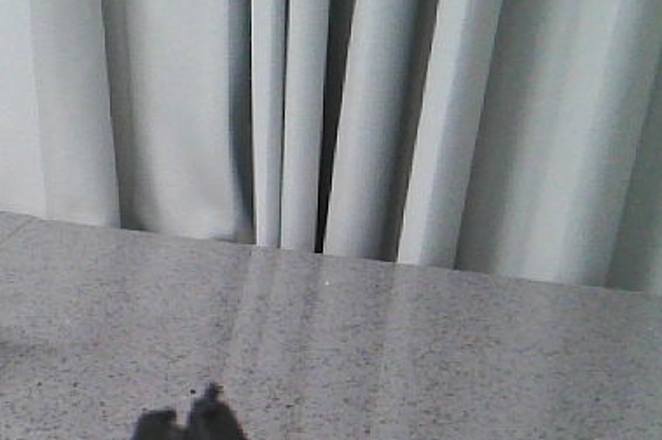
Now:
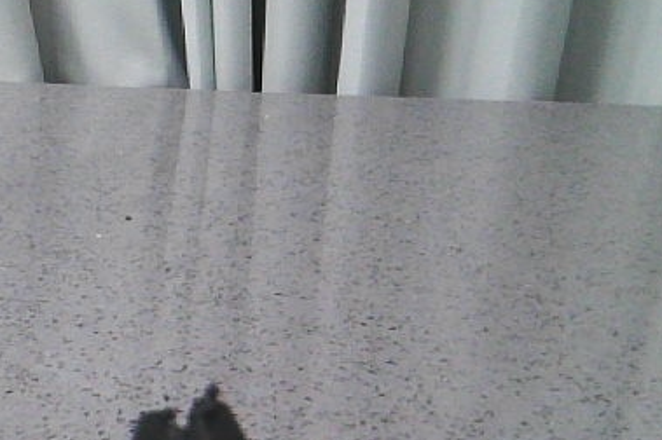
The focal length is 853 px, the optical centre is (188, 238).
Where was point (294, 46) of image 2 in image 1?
[356, 213]
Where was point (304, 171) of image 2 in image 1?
[360, 351]
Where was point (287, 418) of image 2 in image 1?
out of view
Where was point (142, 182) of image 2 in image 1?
[207, 350]
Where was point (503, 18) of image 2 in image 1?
[559, 205]
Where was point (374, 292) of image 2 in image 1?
out of view
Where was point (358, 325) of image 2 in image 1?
out of view
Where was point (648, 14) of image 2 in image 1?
out of view
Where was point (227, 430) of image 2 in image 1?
on the gripper
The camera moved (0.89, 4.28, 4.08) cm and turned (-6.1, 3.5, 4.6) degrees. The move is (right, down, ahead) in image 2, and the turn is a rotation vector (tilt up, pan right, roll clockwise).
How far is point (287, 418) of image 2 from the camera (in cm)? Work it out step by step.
Match in image 1: out of view, so can't triangulate
Depth ~ 27.2 cm
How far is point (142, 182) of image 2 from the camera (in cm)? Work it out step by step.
Match in image 1: (207, 350)
Lens distortion: small
Corrected for the turn = (207, 350) rotated by (6.1, -3.5, -4.6) degrees = (160, 259)
Parallax in y = 259 - 182 = 77 px
Pixels from centre = 259 - 238 = 21 px
Depth = (focal length * move down - pixels from centre * move ahead) / parallax = (853 * 4.28 - 21 * 4.08) / 77 = (3650.84 - 85.68) / 77 = 3565.16 / 77 = 46.3 cm
